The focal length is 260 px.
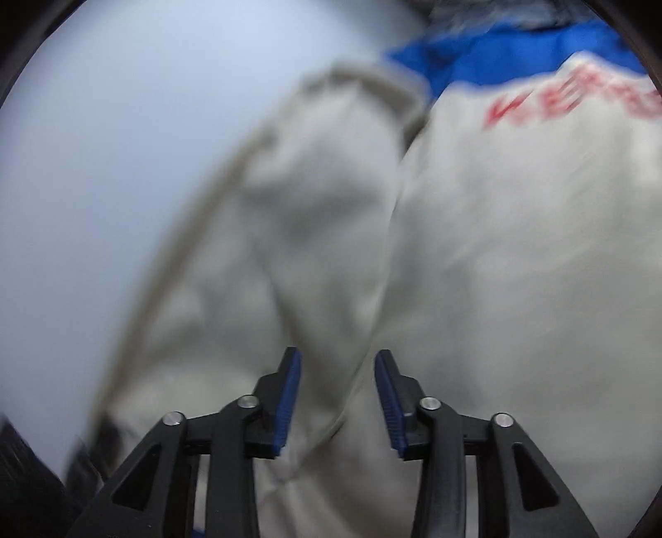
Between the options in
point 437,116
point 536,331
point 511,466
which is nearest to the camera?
point 511,466

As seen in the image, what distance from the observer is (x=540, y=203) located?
10.4 cm

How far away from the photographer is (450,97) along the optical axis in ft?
0.660

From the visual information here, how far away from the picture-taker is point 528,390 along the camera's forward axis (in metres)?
0.082

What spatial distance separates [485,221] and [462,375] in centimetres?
9.0

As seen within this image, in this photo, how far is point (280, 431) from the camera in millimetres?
72

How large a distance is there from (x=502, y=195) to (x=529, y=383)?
0.363 feet

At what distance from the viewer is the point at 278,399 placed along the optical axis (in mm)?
83

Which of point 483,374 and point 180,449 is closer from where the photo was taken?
point 180,449

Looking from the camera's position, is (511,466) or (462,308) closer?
(511,466)

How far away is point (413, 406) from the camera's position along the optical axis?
7.6 cm

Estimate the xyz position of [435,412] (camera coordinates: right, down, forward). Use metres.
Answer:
(0.034, 0.042, 0.072)

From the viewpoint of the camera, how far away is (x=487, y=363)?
103 mm

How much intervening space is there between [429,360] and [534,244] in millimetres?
86

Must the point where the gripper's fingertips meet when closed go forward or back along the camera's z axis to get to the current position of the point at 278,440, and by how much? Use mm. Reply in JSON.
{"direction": "back", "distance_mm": 61}

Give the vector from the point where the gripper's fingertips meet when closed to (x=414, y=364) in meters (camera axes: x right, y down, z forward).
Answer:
(0.045, 0.008, 0.004)

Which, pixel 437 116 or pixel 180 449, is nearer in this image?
pixel 180 449

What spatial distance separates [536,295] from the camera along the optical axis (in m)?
0.094

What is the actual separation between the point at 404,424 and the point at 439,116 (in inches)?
10.55

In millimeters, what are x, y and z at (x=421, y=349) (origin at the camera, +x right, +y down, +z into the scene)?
(50, 36, 135)

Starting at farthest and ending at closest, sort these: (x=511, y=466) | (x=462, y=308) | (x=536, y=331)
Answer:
(x=462, y=308), (x=536, y=331), (x=511, y=466)

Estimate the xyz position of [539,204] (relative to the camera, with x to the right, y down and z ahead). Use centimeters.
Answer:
(11.8, -4.6, 10.5)

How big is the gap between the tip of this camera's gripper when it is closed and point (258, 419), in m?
0.061

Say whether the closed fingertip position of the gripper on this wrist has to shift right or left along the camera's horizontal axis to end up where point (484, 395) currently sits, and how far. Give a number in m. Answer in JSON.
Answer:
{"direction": "right", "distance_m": 0.071}

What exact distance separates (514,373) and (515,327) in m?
0.022

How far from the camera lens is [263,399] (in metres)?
0.083
